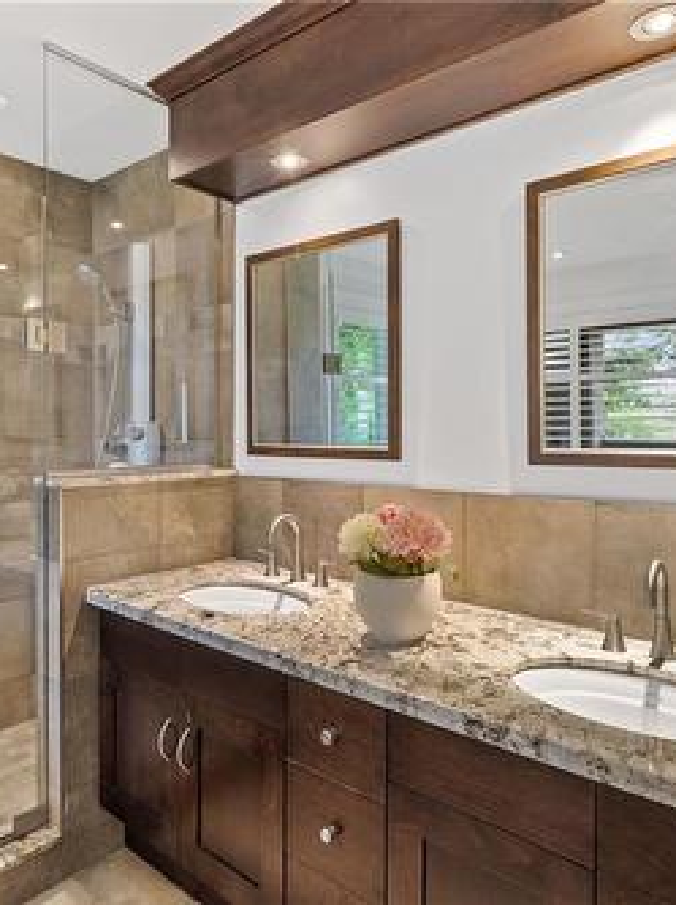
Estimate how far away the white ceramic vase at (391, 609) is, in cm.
148.7
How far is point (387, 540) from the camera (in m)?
1.52
